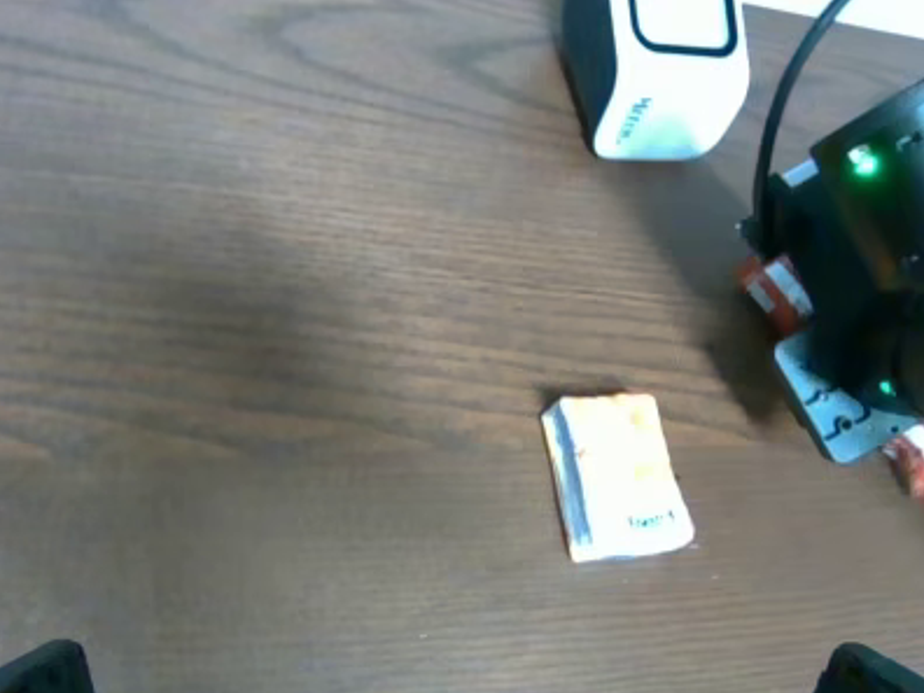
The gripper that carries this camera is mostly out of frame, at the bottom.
tool tip to the white barcode scanner:
0.41 m.
